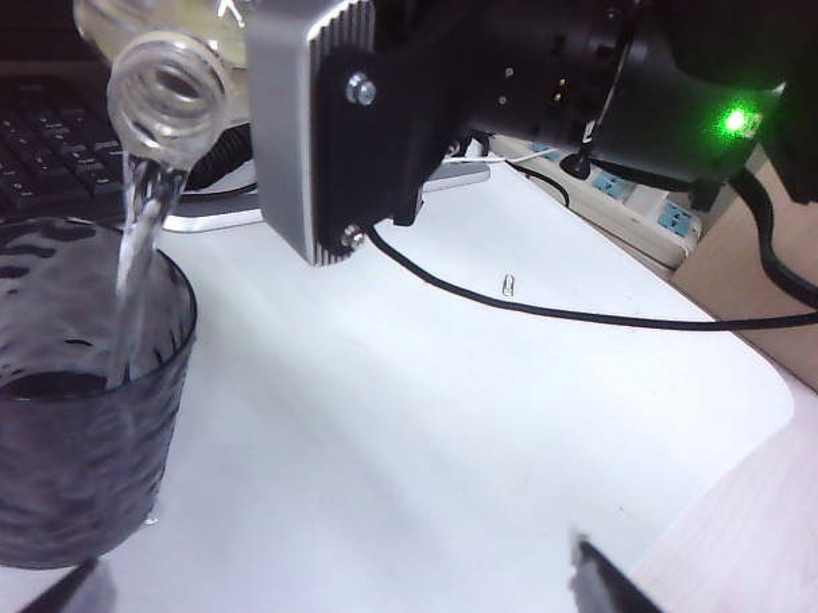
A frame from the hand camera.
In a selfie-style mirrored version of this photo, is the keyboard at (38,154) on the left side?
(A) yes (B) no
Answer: (B) no
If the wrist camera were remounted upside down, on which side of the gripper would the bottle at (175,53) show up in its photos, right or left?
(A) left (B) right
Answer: (B) right
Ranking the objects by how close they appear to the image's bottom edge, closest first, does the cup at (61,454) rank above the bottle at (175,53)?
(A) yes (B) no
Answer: (A) yes
